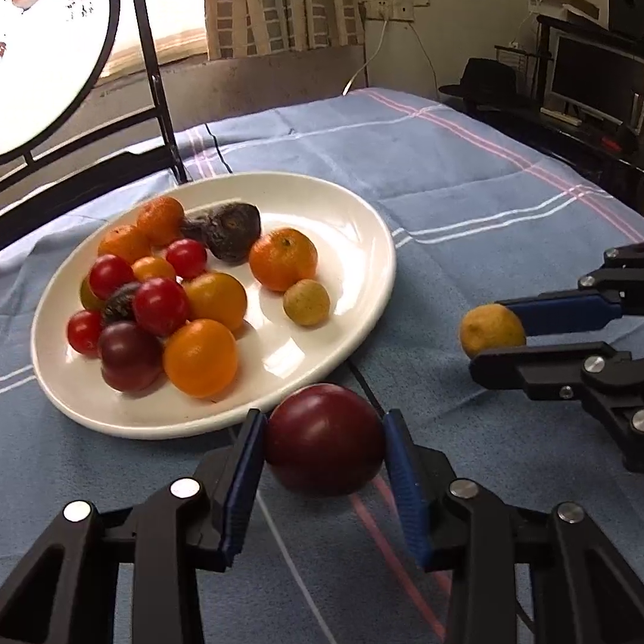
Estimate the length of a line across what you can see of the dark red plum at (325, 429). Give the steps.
Actual size ≈ 3.6 cm
Endpoints: (325, 383), (325, 496)
Apparent size = 496 - 383 = 113 px
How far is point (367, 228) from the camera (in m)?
0.245
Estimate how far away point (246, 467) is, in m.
0.090
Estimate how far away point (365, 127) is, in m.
0.482
